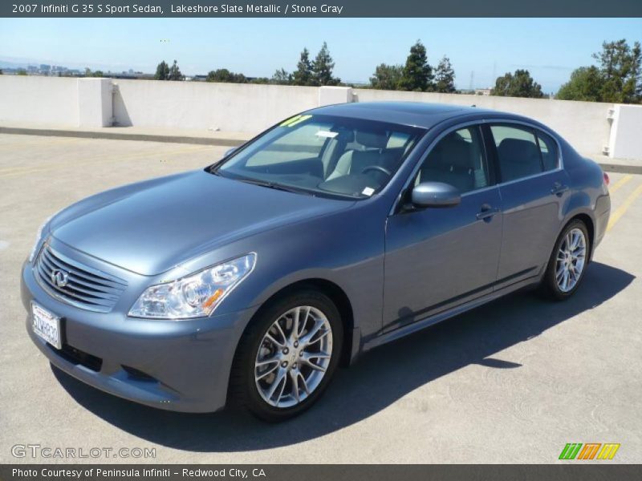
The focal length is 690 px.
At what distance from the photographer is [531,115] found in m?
16.8

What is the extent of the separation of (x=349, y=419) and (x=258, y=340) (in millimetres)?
771

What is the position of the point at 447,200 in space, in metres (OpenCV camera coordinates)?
(0.75, -0.24, 4.10)

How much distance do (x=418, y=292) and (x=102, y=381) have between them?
1.93 meters

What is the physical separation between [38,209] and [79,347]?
213 inches

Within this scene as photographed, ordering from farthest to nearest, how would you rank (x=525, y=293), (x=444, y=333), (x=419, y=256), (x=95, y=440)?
1. (x=525, y=293)
2. (x=444, y=333)
3. (x=419, y=256)
4. (x=95, y=440)

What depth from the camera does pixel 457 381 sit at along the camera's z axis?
4297 millimetres

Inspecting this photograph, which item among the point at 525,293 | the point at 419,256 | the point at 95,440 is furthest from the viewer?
the point at 525,293

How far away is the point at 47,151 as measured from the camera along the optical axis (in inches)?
538

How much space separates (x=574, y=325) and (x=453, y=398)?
5.83 ft

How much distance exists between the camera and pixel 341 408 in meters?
3.91

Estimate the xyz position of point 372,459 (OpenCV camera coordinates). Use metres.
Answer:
(0.25, 1.08, 3.40)

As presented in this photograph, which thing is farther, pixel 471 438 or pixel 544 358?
pixel 544 358

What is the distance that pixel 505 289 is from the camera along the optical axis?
509cm

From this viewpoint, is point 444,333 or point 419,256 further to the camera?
point 444,333

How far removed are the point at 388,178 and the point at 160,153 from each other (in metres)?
10.5

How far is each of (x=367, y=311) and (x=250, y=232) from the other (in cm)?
86

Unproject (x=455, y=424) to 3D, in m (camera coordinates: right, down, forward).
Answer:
(0.73, 1.00, 3.78)

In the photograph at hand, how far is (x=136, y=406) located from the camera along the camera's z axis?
381 centimetres

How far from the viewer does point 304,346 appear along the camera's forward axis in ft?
12.2

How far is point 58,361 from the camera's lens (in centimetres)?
355

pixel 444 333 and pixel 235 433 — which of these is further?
pixel 444 333

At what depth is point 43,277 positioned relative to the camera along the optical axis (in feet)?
12.4
